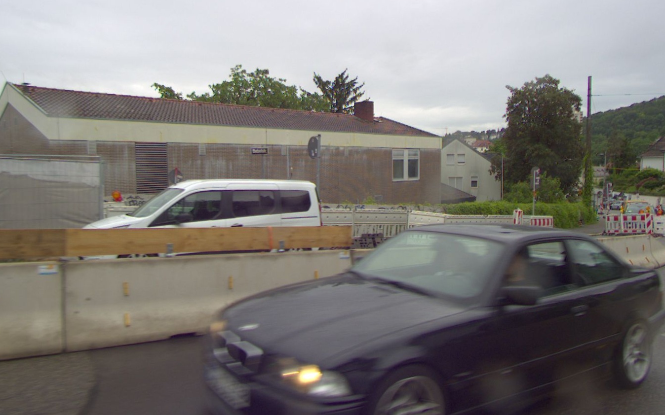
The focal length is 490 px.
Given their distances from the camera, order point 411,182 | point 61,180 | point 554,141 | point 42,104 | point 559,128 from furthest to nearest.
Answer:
point 554,141, point 559,128, point 411,182, point 42,104, point 61,180

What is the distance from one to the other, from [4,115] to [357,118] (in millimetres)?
22468

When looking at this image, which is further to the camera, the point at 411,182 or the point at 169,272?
the point at 411,182

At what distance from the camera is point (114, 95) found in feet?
77.5

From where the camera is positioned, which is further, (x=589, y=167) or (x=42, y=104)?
(x=589, y=167)

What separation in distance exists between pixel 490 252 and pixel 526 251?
94 centimetres

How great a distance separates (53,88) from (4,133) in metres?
2.95

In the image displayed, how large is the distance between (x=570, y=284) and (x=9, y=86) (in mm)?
23507

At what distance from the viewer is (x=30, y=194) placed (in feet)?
29.5

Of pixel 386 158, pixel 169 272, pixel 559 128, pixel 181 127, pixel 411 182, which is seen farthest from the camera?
pixel 559 128

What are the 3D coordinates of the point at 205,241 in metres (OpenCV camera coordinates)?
(-1.45, 0.37, 5.46)

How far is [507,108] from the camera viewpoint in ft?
190

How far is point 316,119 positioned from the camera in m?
31.0

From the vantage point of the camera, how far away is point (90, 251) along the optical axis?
475 cm

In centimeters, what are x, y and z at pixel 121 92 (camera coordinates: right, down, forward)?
(-1093, -572, 2441)

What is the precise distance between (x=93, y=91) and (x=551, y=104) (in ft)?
150

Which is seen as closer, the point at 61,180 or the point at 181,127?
the point at 61,180

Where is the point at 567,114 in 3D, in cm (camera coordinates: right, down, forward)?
(2575, -986, 5563)

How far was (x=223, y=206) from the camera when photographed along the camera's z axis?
8.96 m

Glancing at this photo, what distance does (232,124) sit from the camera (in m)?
23.2

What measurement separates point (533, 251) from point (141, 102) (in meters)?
21.7

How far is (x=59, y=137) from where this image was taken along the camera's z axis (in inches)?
687

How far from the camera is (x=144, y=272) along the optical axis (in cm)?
501
